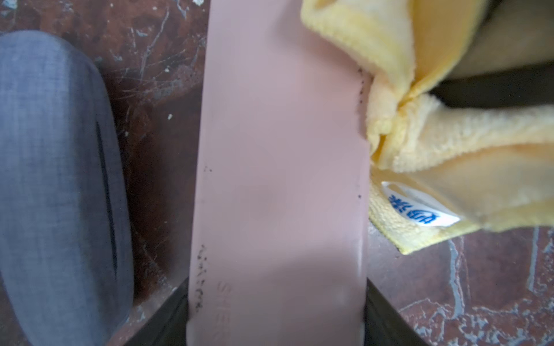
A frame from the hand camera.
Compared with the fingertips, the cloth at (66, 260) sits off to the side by 9.9 centimetres to the left.
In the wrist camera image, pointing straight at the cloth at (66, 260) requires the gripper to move up.
